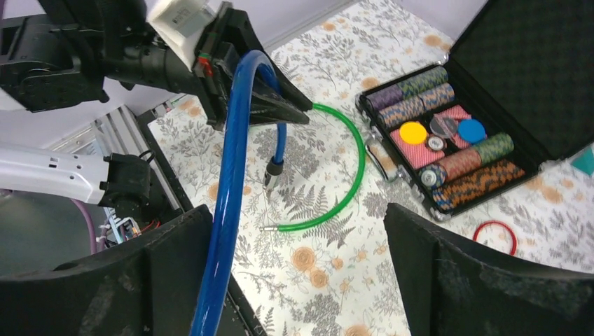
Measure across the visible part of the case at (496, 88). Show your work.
Physical size: about 28.8 cm
Opposite edges: (462, 35), (544, 162)
Size in the image = sqrt((544 - 462)^2 + (162 - 35)^2) = 151 px
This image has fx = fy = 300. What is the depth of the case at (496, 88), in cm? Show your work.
Depth = focal length * physical size / size in the image = 300 * 28.8 / 151 = 57.2 cm
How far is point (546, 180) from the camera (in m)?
0.532
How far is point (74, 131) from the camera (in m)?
0.711
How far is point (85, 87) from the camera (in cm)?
27.6
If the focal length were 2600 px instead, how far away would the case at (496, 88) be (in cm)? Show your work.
Depth = focal length * physical size / size in the image = 2600 * 28.8 / 151 = 495.9 cm
